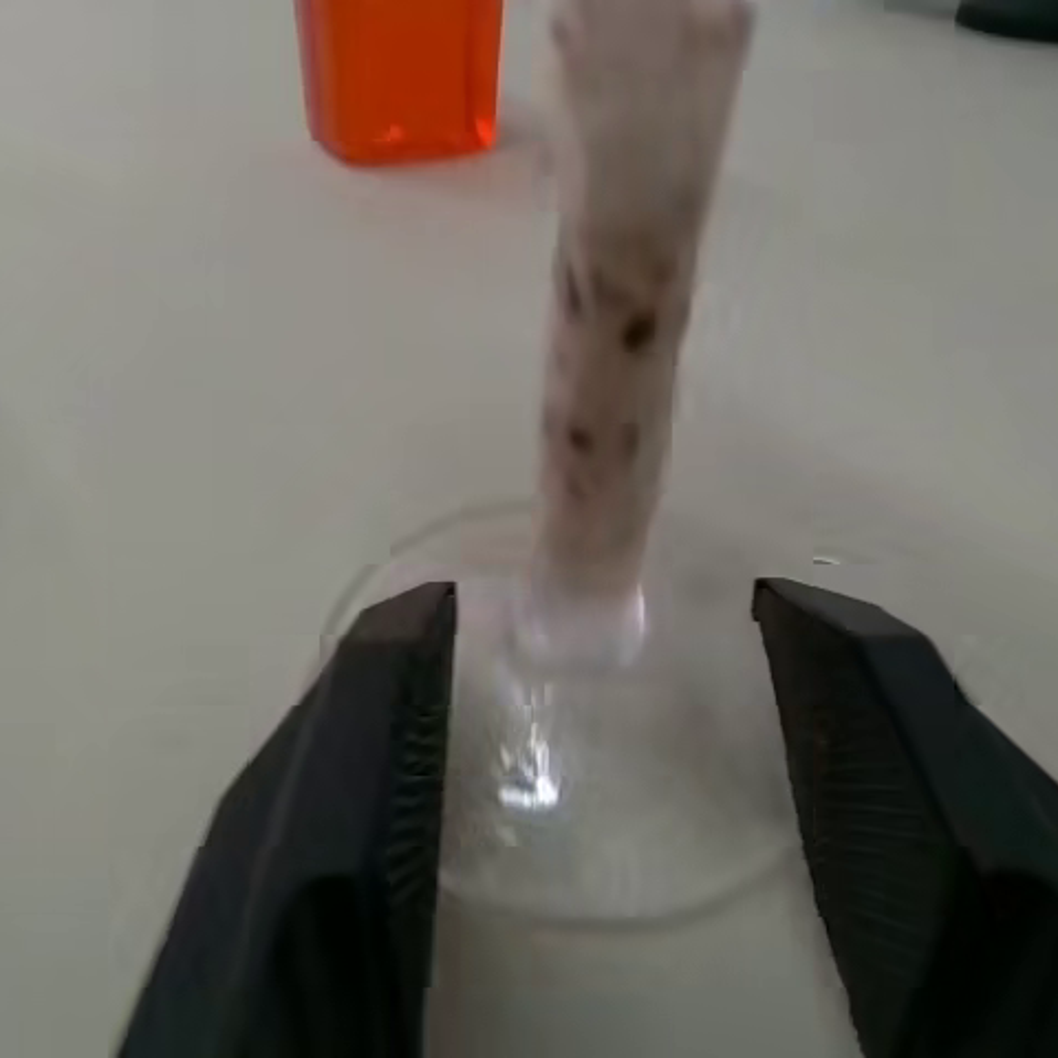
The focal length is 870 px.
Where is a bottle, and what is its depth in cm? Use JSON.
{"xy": [395, 71], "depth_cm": 23.6}
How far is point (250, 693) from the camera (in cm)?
10.7
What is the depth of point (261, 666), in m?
0.111
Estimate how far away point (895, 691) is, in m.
0.075
